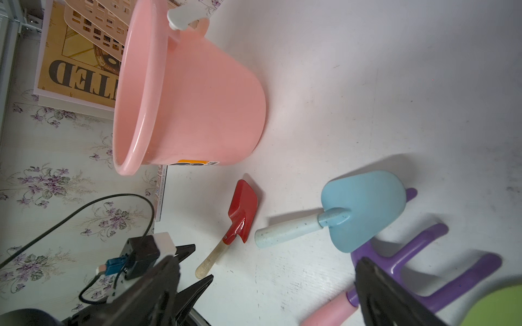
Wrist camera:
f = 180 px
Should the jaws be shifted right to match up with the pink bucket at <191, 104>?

No

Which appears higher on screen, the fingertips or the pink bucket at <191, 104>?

The pink bucket at <191, 104>

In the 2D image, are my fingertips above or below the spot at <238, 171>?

Below

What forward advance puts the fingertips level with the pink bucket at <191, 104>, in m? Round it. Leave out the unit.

0.15

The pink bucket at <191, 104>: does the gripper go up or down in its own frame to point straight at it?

up

